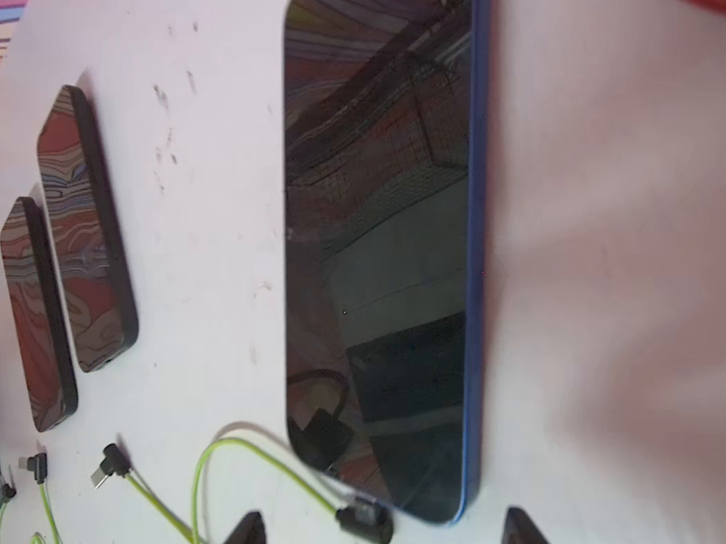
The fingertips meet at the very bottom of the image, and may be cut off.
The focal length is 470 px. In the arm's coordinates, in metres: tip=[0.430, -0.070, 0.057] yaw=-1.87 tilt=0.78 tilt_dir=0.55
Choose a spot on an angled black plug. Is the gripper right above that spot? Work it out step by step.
Angled black plug: pixel (364, 522)
Going straight down, the gripper lands at: (479, 469)
Error right in the image ≈ -0.041 m
Error up in the image ≈ -0.026 m
Image right, in the arm's axes = (cos(yaw), sin(yaw)) = (cos(-1.87), sin(-1.87)) = (-0.295, -0.956)
Image up, in the arm's axes = (-sin(yaw), cos(yaw)) = (0.956, -0.295)
Move = error right × image right + error up × image up = -0.041 × (-0.295, -0.956) + (-0.026) × (0.956, -0.295) = (-0.013, 0.047) m
Target = tip + move = (0.430, -0.070) + (-0.013, 0.047) = (0.417, -0.023) m
Length of the move = √((-0.013)² + 0.047²) = 0.049 m
Lined up (within 0.02 m)? 0.049 ≥ 0.02, so no
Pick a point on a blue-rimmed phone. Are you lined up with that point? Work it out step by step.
Blue-rimmed phone: pixel (377, 229)
Going straight down, the gripper lands at: (479, 469)
Error right in the image ≈ -0.032 m
Error up in the image ≈ 0.062 m
Image right, in the arm's axes = (cos(yaw), sin(yaw)) = (cos(-1.87), sin(-1.87)) = (-0.295, -0.956)
Image up, in the arm's axes = (-sin(yaw), cos(yaw)) = (0.956, -0.295)
Move = error right × image right + error up × image up = -0.032 × (-0.295, -0.956) + 0.062 × (0.956, -0.295) = (0.069, 0.012) m
Target = tip + move = (0.430, -0.070) + (0.069, 0.012) = (0.499, -0.058) m
Length of the move = √(0.069² + 0.012²) = 0.070 m
Lined up (within 0.02 m)? 0.070 ≥ 0.02, so no
